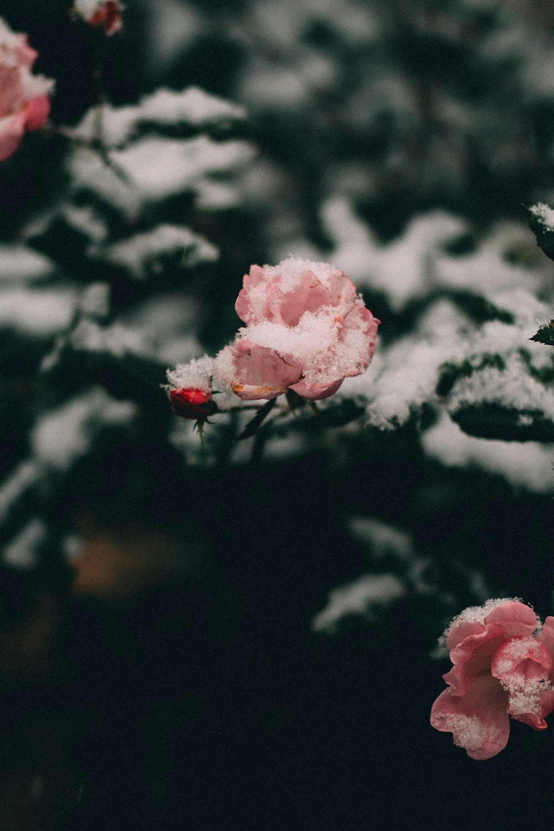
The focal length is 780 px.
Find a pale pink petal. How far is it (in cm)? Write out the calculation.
Position in the image: (475, 718)
Edge pixels: (442, 692), (507, 742)
Size in the image = √((507 − 442)² + (742 − 692)²) = 82 px
True size ≈ 3.3 cm
Distance from the camera = focal length × true size ÷ size in the image = 780 × 3.3 ÷ 82 = 31.4 cm
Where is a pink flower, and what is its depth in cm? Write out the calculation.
Position in the image: (297, 332)
Edge pixels: (221, 375), (360, 297)
Size in the image = √((360 − 221)² + (375 − 297)²) = 159 px
True size ≈ 6.4 cm
Distance from the camera = focal length × true size ÷ size in the image = 780 × 6.4 ÷ 159 = 31.4 cm
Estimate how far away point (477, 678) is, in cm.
31.3
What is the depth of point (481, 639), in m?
0.30
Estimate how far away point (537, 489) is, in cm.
42.3
